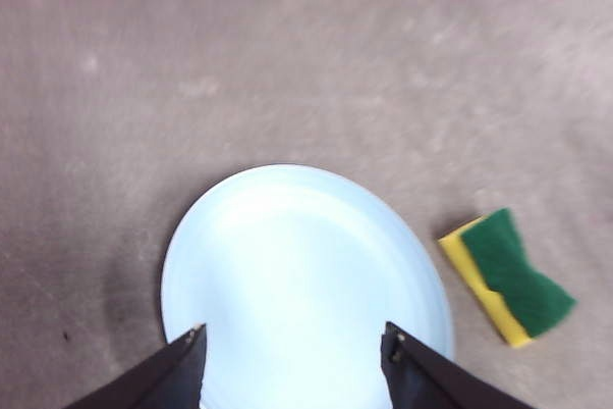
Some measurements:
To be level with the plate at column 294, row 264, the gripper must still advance 0.20 m.
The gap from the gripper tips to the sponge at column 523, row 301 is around 0.31 m.
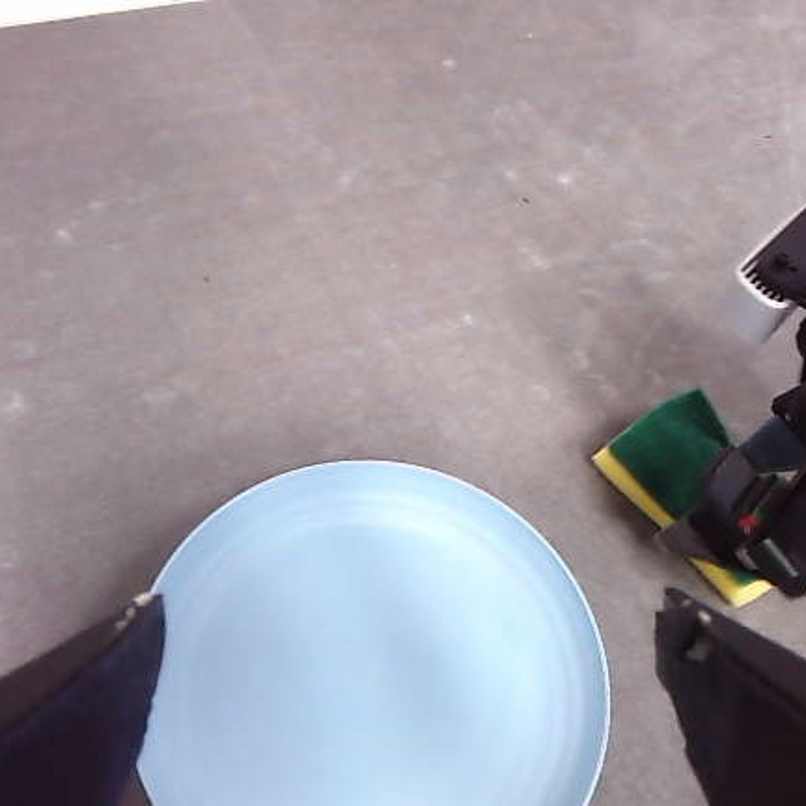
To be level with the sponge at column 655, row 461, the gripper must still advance 0.30 m.
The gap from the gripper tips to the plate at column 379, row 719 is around 0.26 m.
